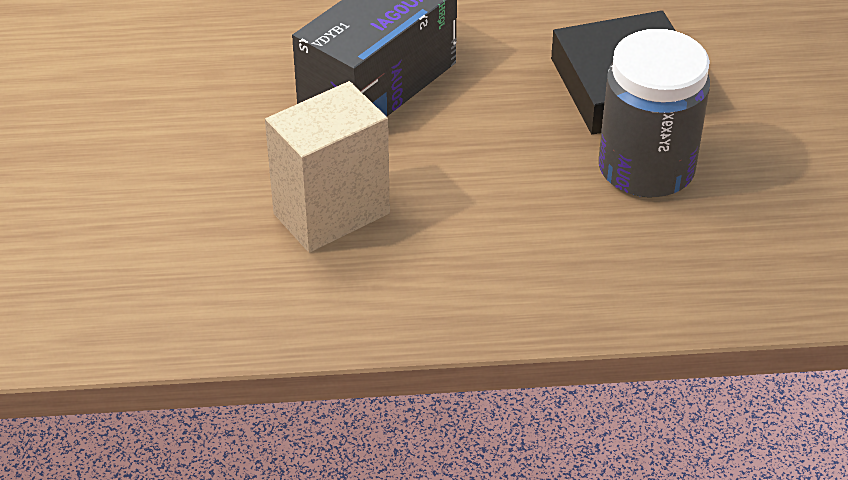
What depth does the camera see the box @ column 376, row 49 at?
(1) 2532 mm (2) 1172 mm
Answer: (2)
What's the depth of the spot at column 732, row 299 in this frame?
(1) 1095 mm (2) 516 mm
Answer: (1)
Which lies at the greater depth: the spot at column 708, row 41 or the jar @ column 654, row 112?
(1) the jar @ column 654, row 112 (2) the spot at column 708, row 41
Answer: (2)
I want to know how far the spot at column 347, row 152 is from the camera.
(1) 2167 mm (2) 1083 mm (3) 4337 mm
Answer: (2)
The spot at column 365, row 23 is how far from the camera?
(1) 385 mm (2) 1193 mm (3) 678 mm
Answer: (2)
Tell me how far into the scene the spot at column 389, row 212 sits, measured from the camera.
(1) 2236 mm (2) 4344 mm (3) 1151 mm (4) 8439 mm
Answer: (3)
Guess how far the spot at column 286, row 204 is from the lens.
(1) 1936 mm (2) 3344 mm (3) 1121 mm (4) 5775 mm
Answer: (3)
